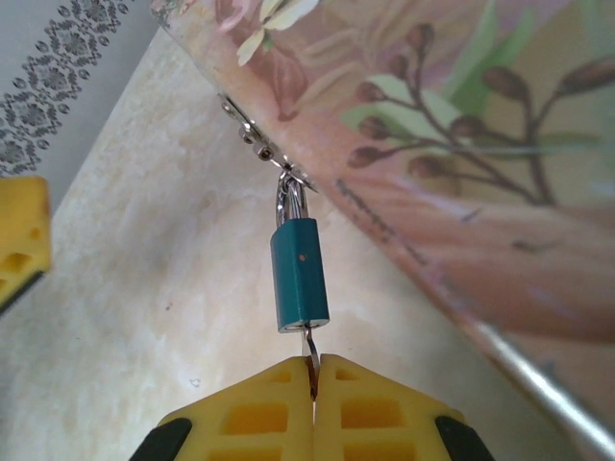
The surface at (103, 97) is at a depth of 22.5 inches.
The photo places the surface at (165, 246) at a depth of 9.9 inches.
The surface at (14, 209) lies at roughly 5.4 inches from the camera.
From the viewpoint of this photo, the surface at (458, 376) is 4.2 inches away.
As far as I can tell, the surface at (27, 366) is 13.1 inches from the camera.
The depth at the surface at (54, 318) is 13.3 inches.
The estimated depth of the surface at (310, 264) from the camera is 3.5 inches.
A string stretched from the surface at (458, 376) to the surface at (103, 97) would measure 25.1 inches.
